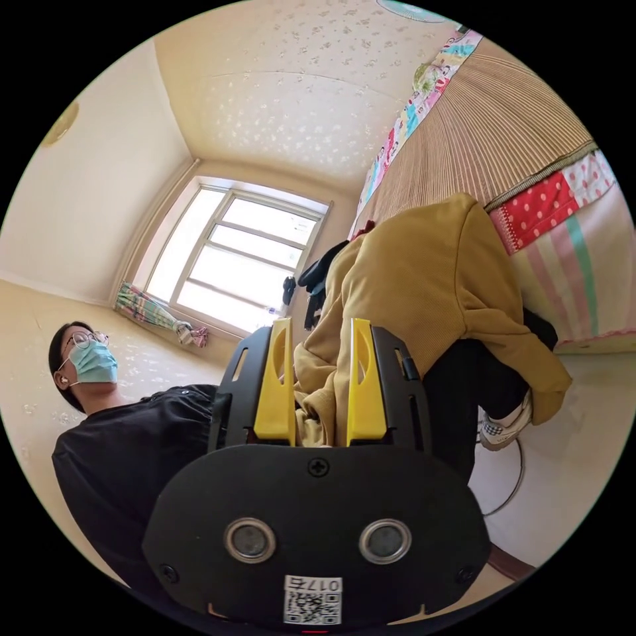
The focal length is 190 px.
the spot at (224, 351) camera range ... 7.0 ft
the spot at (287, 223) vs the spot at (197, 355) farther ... the spot at (287, 223)
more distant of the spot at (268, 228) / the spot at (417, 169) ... the spot at (268, 228)
